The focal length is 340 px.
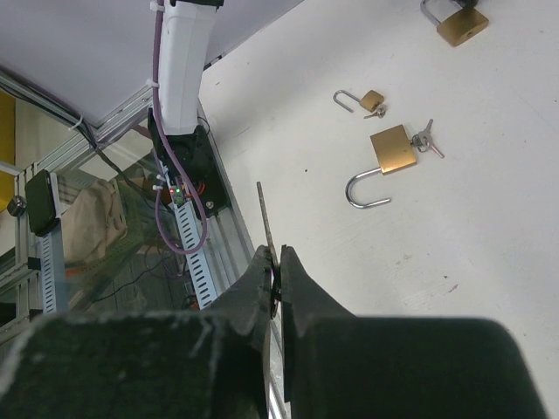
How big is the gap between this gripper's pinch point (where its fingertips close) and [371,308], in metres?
0.353

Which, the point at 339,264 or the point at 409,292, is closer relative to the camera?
the point at 409,292

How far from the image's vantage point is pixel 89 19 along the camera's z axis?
2.114ft

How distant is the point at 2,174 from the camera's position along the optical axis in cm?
217.8

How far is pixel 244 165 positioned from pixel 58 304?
1.642 ft

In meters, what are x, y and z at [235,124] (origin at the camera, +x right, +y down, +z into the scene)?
(-0.088, -0.169, 0.657)

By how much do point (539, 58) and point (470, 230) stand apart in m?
0.265

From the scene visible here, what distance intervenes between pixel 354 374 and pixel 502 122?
1.786 feet

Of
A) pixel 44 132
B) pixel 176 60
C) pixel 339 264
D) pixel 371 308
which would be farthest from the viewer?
pixel 44 132

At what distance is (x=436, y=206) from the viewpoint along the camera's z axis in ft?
1.528

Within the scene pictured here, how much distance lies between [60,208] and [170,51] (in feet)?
1.871

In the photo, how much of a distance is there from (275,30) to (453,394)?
0.767m

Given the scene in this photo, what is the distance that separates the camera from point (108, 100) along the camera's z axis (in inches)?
31.80

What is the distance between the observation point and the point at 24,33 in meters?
0.623

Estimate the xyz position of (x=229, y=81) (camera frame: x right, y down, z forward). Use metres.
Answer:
(-0.107, -0.270, 0.701)

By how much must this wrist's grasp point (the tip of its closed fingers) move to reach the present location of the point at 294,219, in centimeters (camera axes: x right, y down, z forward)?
(2.4, -0.5, 39.6)

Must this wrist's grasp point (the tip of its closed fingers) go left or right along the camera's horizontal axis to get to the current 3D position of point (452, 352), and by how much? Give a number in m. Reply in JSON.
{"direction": "right", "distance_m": 0.018}

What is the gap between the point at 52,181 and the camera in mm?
822

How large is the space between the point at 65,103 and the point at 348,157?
66.1 cm

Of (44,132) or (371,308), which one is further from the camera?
(44,132)

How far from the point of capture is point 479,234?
1.424 feet

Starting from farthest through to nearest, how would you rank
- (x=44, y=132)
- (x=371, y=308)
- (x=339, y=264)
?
1. (x=44, y=132)
2. (x=339, y=264)
3. (x=371, y=308)

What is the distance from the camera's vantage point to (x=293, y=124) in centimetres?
60.3

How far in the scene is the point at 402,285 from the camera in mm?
453

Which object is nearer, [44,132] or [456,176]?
[456,176]

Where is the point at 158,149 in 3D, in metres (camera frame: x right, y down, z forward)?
(-0.194, -0.099, 0.539)

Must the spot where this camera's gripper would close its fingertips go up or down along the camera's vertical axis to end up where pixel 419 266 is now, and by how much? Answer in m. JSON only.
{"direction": "down", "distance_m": 0.055}
